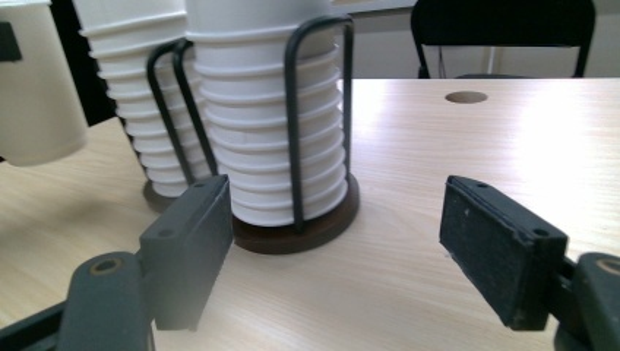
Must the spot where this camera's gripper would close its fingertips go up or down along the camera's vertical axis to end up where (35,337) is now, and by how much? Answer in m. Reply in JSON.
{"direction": "down", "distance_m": 0.022}

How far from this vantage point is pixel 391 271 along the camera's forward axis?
0.182 m

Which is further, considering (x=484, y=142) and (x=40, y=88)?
(x=484, y=142)

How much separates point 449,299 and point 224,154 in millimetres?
150

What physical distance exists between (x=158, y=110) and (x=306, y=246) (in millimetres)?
140

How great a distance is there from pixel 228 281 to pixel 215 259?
4.48 inches

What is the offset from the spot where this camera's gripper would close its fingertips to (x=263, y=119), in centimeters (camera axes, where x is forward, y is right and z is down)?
(5.9, -3.3, -3.6)

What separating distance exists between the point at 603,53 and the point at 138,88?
1595mm

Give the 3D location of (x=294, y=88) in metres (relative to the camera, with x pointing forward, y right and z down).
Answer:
(0.156, -0.007, -0.042)

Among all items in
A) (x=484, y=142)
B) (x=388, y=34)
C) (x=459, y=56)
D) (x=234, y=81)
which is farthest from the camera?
(x=388, y=34)

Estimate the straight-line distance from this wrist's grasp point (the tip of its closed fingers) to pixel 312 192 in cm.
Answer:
8.7

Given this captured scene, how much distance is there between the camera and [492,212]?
0.258 ft

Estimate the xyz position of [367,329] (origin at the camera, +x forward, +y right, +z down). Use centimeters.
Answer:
(15.4, 2.8, 7.5)

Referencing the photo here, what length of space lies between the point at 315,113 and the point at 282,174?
0.041 metres

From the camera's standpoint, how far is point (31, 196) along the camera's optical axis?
33.0cm

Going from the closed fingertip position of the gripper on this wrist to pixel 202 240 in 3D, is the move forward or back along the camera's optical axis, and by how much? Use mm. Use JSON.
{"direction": "back", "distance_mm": 34}

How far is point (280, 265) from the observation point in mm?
198

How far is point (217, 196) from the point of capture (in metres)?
0.090

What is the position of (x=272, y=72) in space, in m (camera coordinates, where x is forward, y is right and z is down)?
(0.158, -0.018, -0.051)

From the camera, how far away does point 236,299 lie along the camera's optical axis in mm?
181

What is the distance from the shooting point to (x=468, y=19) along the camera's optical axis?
0.850 metres

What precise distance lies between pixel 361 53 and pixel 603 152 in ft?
5.130

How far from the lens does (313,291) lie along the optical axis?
0.177m

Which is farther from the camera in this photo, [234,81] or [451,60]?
[451,60]

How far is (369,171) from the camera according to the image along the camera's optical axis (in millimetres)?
279

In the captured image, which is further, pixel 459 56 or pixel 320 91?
pixel 459 56

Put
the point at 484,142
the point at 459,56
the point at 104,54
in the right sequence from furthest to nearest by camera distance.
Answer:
the point at 459,56, the point at 484,142, the point at 104,54
